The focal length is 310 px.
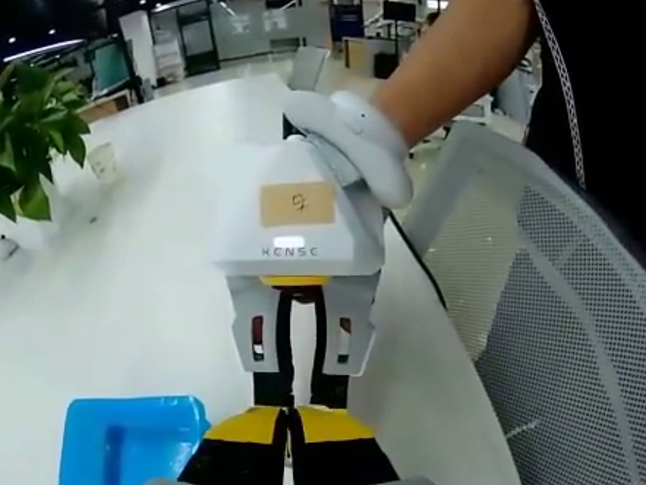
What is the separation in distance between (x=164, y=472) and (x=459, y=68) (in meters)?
0.38

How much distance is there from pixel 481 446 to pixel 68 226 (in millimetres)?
705

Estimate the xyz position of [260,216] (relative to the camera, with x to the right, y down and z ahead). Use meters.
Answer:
(-0.021, -0.009, 0.103)

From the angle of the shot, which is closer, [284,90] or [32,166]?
[32,166]

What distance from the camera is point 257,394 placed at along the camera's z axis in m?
0.17

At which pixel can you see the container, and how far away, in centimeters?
(126, 465), 16.6 centimeters

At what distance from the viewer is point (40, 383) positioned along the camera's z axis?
0.21 m

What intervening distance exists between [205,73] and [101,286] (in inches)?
255.07

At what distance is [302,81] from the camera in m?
0.99

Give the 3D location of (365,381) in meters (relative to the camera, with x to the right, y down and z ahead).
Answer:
(0.038, 0.115, 0.239)

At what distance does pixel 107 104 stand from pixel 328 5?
5.01m

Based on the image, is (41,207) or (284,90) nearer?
(41,207)

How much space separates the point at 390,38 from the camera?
4.17 m

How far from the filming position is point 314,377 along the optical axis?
0.558ft

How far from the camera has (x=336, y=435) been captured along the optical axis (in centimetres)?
7.9

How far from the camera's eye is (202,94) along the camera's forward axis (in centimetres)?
121.8

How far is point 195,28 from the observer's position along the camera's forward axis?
477.0cm

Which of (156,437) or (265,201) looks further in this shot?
(156,437)

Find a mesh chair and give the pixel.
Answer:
(573, 356)
